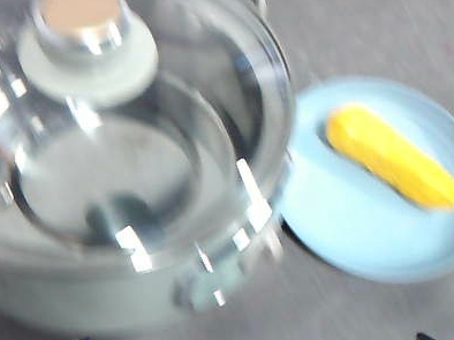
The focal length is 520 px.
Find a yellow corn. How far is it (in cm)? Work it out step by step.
Pixel: (357, 131)
Edges: (384, 179), (410, 141)
Apparent size = sqrt((410 - 384)**2 + (179 - 141)**2) = 46 px
Physical size ~ 3.8 cm
Distance from the camera = focal length * physical size / apparent size = 520 * 3.8 / 46 = 43.0 cm
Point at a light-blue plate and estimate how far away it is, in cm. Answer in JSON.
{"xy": [340, 209], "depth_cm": 44.7}
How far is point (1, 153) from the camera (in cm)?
37.2
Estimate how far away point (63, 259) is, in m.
0.26
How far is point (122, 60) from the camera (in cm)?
28.0
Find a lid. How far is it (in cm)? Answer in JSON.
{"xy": [110, 174], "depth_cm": 40.8}
